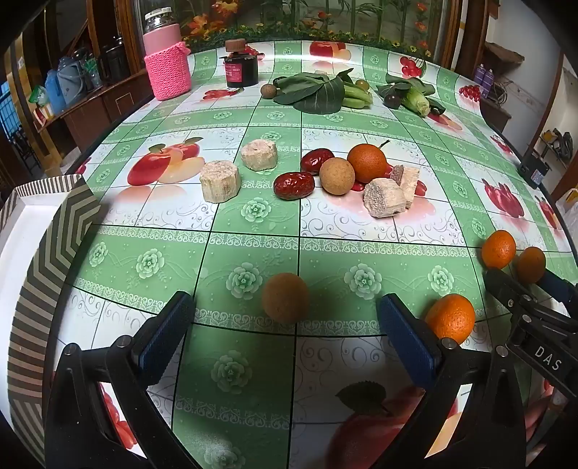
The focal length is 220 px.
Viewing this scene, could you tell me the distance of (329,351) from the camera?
98 mm

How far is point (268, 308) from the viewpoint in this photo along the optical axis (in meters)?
0.10

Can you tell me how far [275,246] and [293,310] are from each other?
0.155ft

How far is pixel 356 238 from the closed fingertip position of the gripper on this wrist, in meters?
0.06

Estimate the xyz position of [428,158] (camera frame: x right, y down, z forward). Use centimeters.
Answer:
(15.5, -8.4, 19.6)

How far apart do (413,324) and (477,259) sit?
0.11 meters

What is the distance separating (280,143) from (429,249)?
0.519ft

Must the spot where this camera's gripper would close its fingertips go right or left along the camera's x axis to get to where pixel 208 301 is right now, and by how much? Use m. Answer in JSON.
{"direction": "left", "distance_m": 0.042}

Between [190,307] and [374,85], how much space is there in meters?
0.48

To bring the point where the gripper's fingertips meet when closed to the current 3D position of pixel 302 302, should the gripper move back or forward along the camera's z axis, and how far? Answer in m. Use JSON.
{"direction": "back", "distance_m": 0.032}

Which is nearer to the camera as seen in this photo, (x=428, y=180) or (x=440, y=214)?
(x=440, y=214)

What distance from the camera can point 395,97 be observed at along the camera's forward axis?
0.26 metres

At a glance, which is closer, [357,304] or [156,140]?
[357,304]

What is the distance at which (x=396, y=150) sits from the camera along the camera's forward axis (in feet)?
0.66

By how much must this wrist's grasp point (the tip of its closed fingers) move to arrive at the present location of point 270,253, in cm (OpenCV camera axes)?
(-0.9, -2.5, 0.1)

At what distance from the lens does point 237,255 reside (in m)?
0.13

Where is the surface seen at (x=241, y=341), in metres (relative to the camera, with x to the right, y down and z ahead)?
(-0.022, 0.053, 0.101)

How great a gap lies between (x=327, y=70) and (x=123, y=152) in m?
0.41

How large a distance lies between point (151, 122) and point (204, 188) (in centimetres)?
22.4

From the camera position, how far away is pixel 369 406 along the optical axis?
0.08 metres

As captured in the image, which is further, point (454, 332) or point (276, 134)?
point (276, 134)

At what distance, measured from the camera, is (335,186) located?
5.77 inches

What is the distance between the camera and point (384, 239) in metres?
0.14

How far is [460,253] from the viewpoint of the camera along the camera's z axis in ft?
0.43

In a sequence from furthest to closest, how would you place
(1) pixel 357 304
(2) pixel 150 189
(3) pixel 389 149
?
1. (3) pixel 389 149
2. (2) pixel 150 189
3. (1) pixel 357 304

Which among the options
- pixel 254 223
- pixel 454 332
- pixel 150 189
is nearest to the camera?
pixel 454 332

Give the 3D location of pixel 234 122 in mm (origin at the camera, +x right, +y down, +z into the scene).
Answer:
(-59, -130, 227)
